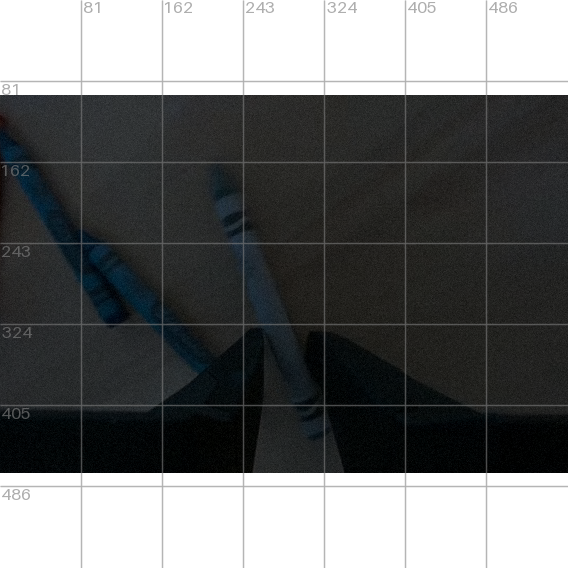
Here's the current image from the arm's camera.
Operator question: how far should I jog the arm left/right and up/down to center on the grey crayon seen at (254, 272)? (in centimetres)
Before approaching the grey crayon seen at (254, 272), the arm must first move 1.4 centimetres left and 2.5 centimetres up.
